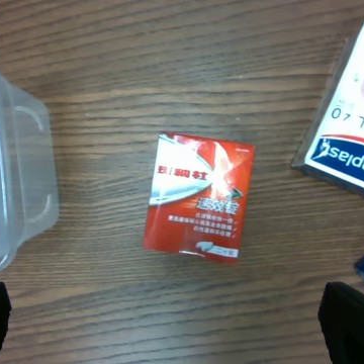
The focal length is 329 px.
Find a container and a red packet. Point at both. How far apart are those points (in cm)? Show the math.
Container: at (25, 202), depth: about 21.5 cm
Red packet: at (199, 197), depth: about 23.7 cm
Offset across the image: about 11.7 cm
Depth offset = 23.7 - 21.5 = 2.2 cm
Distance = sqrt(offset across the image^2 + depth offset^2) = sqrt(11.7^2 + 2.2^2) = 11.9 cm
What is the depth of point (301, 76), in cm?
25.9
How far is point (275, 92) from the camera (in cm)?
26.2
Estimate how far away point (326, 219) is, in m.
0.260
